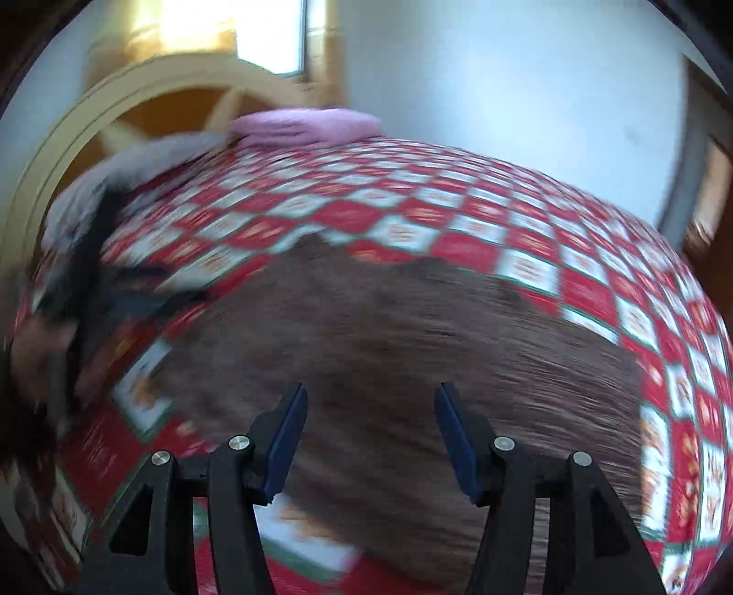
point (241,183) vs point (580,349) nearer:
Point (580,349).
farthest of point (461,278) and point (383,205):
Point (383,205).
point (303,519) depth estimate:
5 inches.
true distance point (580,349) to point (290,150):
41 inches.
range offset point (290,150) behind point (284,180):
11 inches.
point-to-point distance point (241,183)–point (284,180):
5 inches.
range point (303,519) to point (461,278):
11 inches.
